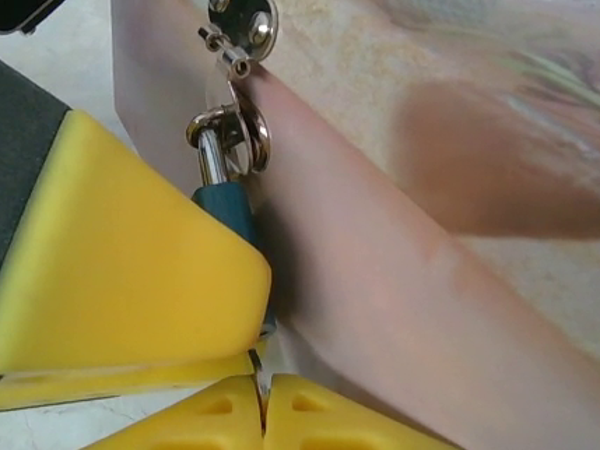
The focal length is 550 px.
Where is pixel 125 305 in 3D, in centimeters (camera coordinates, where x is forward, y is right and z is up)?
(7.0, -2.3, -1.0)

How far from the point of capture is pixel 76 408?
9.48 inches

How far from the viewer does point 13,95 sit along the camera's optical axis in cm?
7.1

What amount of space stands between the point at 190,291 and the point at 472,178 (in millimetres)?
40

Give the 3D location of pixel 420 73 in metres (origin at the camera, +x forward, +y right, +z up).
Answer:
(0.066, 0.014, 0.018)

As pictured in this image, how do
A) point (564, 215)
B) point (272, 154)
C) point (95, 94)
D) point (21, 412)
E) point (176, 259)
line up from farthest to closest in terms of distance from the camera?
point (95, 94)
point (21, 412)
point (272, 154)
point (176, 259)
point (564, 215)

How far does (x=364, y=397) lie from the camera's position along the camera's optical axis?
0.090m

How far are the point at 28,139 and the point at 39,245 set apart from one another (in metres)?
0.015

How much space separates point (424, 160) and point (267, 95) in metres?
0.036

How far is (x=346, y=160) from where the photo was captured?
8.1cm

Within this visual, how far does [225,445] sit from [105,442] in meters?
0.016

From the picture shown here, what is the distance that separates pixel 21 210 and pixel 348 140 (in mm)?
44

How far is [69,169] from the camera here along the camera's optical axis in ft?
0.227

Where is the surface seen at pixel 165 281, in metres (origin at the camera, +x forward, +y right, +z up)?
(0.074, -0.018, -0.008)

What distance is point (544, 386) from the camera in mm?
61

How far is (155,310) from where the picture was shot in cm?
7.3

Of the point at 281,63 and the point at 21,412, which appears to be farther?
the point at 21,412

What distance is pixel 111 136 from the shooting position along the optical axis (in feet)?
0.240

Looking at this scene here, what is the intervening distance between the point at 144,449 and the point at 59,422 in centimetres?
20.1

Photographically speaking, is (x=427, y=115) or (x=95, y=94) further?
(x=95, y=94)

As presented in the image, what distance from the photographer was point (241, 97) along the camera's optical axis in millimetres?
98

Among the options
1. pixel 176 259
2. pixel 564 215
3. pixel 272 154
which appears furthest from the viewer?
pixel 272 154
